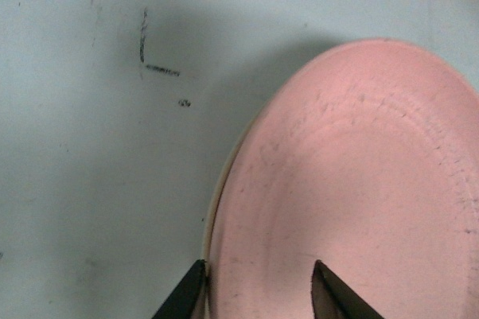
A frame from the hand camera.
Is the pink plate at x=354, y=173 inside 6 inches of the manipulator's finger tips?
=> yes
